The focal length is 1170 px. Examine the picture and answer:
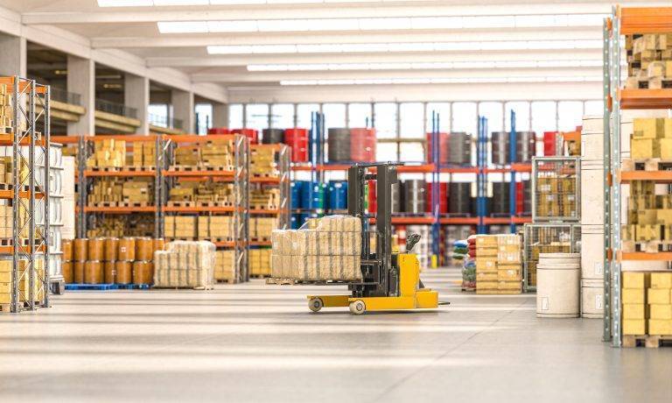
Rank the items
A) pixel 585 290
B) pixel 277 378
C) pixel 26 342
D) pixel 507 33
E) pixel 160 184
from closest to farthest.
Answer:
pixel 277 378 < pixel 26 342 < pixel 585 290 < pixel 160 184 < pixel 507 33

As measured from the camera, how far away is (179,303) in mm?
18766

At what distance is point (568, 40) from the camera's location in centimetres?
3225

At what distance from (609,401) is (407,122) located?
38.4 m

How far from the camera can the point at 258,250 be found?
28.3 metres

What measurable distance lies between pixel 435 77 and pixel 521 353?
99.8 feet

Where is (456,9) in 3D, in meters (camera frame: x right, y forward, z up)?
(2.84, 27.73, 4.54)

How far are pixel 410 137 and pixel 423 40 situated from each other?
965cm

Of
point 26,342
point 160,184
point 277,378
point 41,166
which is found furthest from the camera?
point 160,184

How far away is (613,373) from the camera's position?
28.5 feet

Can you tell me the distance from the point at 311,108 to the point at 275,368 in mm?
37381

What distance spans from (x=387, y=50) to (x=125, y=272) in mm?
14029

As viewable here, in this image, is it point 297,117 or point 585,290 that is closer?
point 585,290

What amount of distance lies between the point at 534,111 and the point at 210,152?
21288mm

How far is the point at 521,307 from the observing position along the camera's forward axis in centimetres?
1722

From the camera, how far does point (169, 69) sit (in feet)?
132

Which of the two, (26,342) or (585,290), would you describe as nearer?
(26,342)

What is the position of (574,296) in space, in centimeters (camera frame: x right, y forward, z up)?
(301, 1481, -120)

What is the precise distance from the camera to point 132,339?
11.9m

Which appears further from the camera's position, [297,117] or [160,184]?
[297,117]

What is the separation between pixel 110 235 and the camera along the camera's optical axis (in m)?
27.0

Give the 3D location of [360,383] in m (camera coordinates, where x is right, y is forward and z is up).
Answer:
(0.17, 8.18, -1.26)

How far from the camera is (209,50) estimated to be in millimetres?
36250
